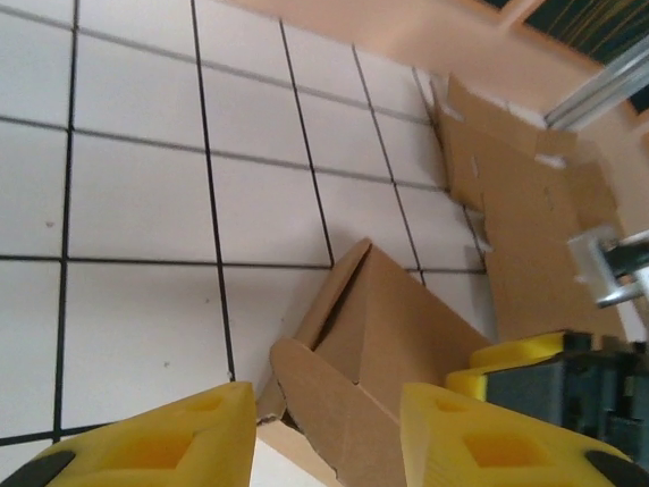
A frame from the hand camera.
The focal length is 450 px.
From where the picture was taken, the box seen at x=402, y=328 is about 28.3 cm away.
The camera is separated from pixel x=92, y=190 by 30.1 cm.
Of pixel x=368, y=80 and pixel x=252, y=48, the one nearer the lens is pixel x=252, y=48.
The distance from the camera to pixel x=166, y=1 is 41.7 cm.
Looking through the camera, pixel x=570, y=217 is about 64.1 cm away.
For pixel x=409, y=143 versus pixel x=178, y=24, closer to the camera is pixel x=178, y=24.
